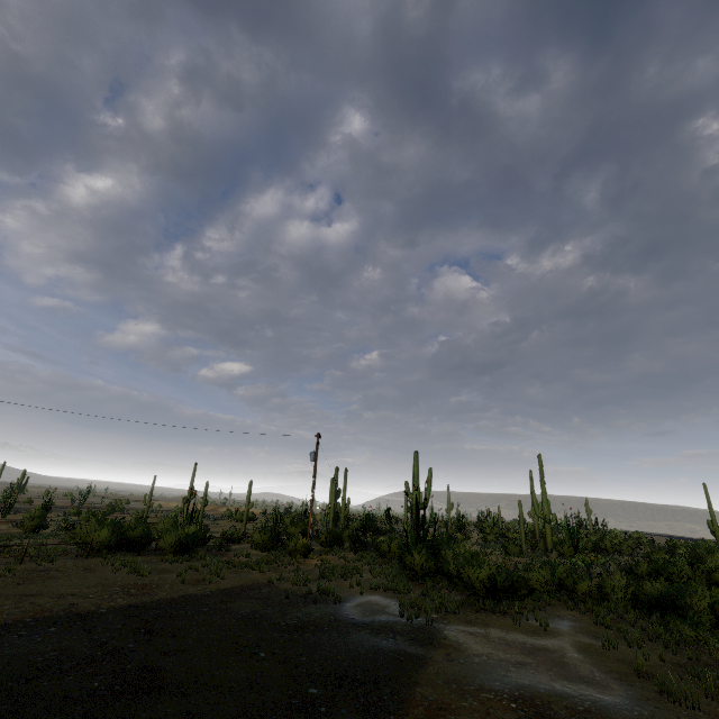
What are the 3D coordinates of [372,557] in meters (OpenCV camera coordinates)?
(0.87, 13.42, 24.33)

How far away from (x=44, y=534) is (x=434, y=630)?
122ft

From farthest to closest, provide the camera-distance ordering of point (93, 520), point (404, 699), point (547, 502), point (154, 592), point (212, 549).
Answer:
point (547, 502) → point (212, 549) → point (93, 520) → point (154, 592) → point (404, 699)

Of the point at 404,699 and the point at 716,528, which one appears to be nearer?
the point at 404,699

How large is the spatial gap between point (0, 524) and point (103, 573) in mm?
42906

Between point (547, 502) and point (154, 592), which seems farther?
point (547, 502)

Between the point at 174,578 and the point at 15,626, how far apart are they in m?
7.60

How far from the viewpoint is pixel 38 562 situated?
15.5 m

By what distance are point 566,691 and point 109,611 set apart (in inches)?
483

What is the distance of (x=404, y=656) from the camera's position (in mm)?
9211

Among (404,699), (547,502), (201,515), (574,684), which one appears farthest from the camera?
(201,515)

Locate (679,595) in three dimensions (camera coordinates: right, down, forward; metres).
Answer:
(12.36, 9.14, 13.90)

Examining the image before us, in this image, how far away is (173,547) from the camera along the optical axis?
19.9 m

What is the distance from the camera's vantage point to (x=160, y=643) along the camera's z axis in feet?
28.5

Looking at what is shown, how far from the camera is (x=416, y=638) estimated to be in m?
10.6

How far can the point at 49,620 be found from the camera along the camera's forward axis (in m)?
9.47

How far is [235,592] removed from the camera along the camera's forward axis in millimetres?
14242

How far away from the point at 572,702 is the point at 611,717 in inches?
26.6

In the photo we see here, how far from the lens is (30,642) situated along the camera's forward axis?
8078 mm

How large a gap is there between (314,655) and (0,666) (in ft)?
20.4

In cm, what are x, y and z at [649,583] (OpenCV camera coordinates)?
(1283, 990, 1588)

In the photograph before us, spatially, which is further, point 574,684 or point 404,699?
point 574,684

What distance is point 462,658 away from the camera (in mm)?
9422
